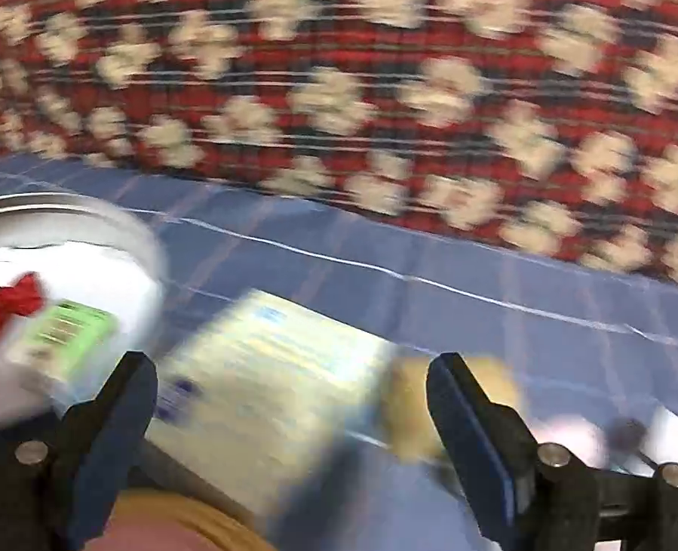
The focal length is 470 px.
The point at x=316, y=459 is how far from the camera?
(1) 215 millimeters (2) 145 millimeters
(1)
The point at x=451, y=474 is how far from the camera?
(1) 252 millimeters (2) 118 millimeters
(1)
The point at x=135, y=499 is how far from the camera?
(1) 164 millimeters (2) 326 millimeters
(1)
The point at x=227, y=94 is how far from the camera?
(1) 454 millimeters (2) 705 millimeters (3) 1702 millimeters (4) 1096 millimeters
(1)
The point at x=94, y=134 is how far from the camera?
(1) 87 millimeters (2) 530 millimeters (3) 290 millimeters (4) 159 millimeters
(2)
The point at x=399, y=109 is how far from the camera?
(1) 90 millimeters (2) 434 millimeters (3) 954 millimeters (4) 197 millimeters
(2)
